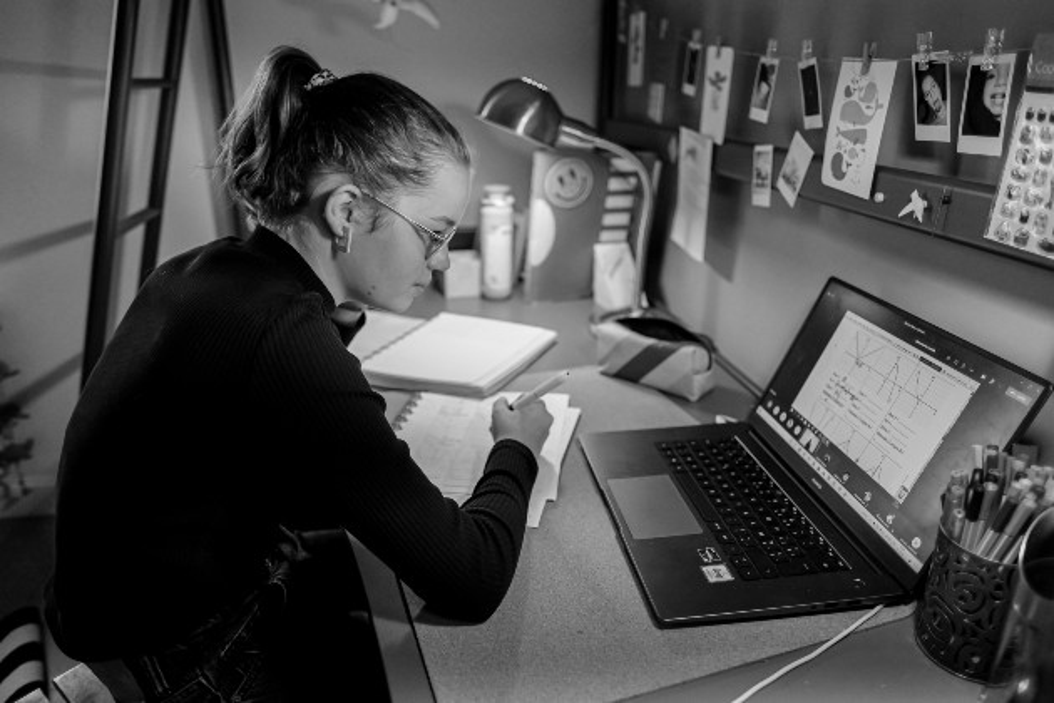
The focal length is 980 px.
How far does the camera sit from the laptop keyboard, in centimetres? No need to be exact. approx. 101 cm
